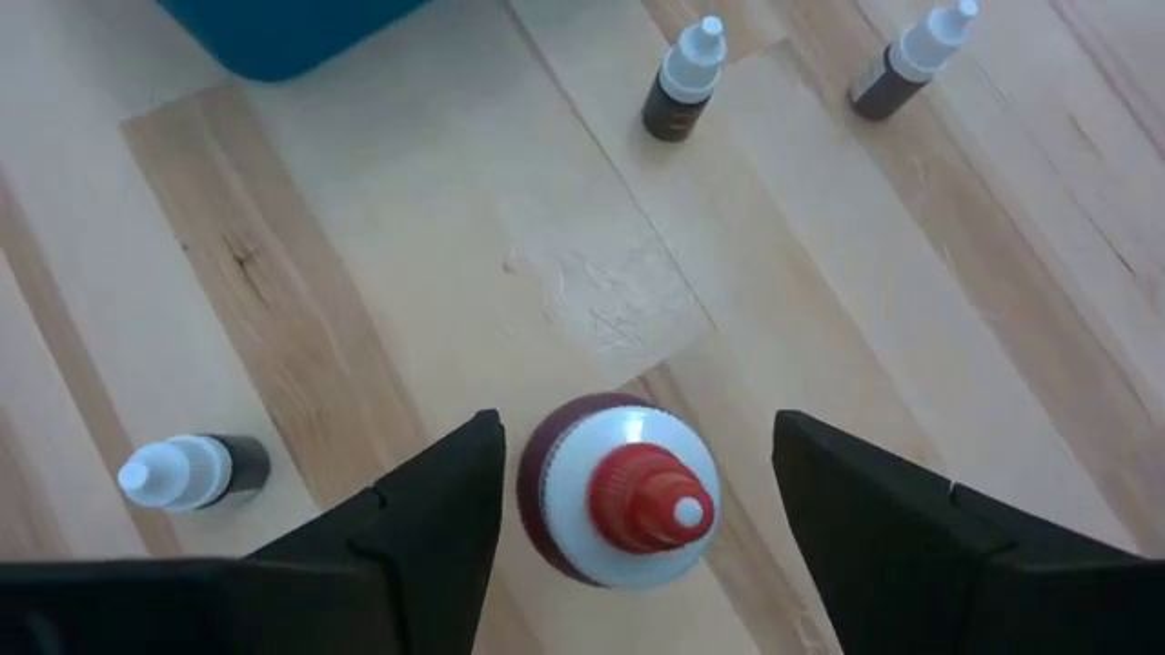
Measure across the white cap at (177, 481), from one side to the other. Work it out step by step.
Physical size ≈ 1.7 cm
Edge pixels: (165, 441), (187, 510)
Size in the image = sqrt((187 - 165)^2 + (510 - 441)^2) = 72 px
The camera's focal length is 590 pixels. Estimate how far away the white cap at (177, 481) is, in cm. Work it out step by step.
Depth = focal length * physical size / size in the image = 590 * 1.7 / 72 = 13.9 cm
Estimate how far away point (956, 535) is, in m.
0.062
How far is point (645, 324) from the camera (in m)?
0.193
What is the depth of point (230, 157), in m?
0.187
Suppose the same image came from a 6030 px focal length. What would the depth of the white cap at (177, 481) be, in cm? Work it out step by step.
Depth = focal length * physical size / size in the image = 6030 * 1.7 / 72 = 142.4 cm
